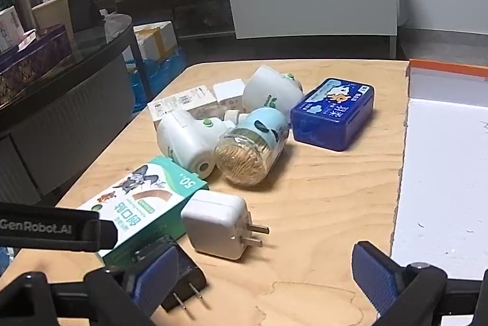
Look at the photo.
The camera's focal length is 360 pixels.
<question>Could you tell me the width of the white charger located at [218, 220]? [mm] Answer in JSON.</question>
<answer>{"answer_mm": 50}</answer>
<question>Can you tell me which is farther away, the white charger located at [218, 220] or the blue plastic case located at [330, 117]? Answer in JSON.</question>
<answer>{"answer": "blue plastic case"}</answer>
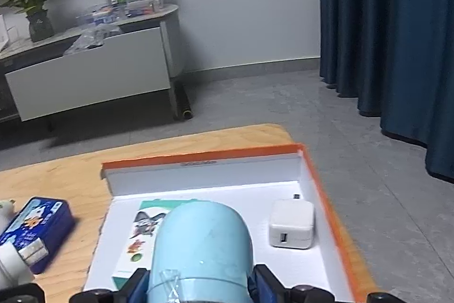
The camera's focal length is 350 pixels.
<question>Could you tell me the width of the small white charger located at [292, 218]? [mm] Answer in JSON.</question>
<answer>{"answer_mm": 40}</answer>
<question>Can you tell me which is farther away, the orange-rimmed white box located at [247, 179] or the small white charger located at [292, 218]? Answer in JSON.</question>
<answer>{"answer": "orange-rimmed white box"}</answer>
